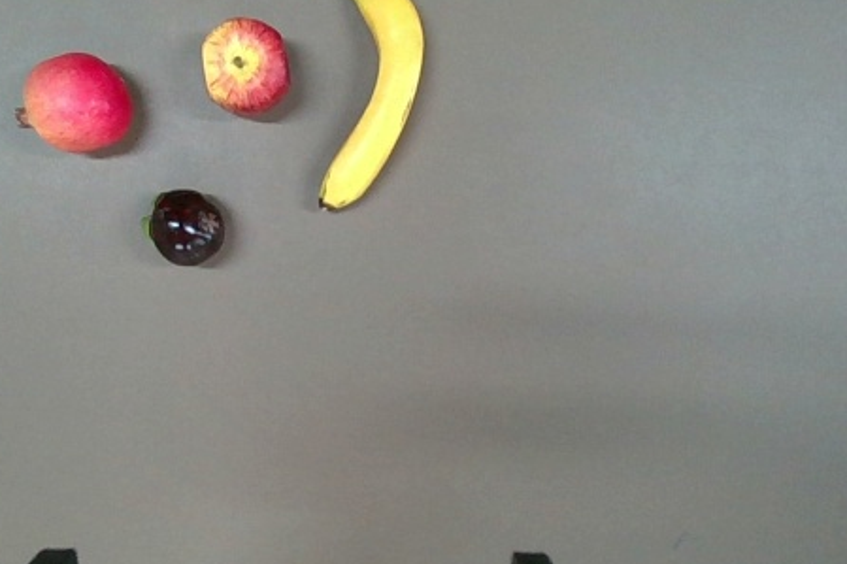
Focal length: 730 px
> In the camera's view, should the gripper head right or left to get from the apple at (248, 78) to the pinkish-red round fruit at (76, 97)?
left
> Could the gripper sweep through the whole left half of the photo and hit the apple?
yes
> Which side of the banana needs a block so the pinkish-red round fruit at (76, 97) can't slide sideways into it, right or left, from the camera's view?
left
